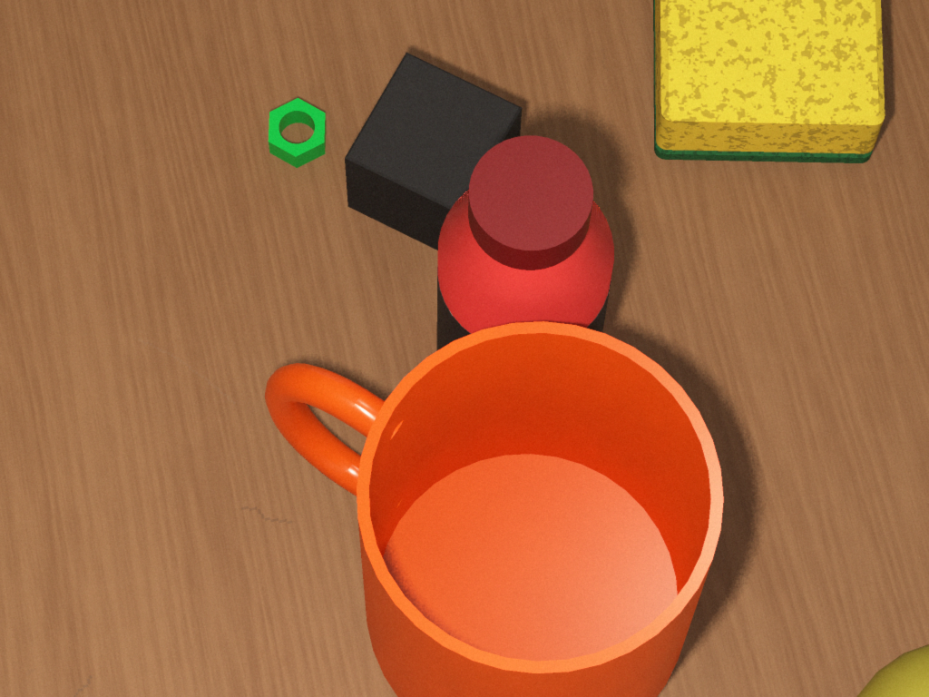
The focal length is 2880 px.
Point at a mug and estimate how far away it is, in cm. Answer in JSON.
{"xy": [521, 512], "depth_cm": 79.1}
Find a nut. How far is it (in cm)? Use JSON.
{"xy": [289, 117], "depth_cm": 83.0}
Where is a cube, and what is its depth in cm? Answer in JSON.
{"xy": [424, 147], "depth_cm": 79.3}
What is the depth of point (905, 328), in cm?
81.5
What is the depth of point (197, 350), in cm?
81.1
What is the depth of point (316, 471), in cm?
79.9
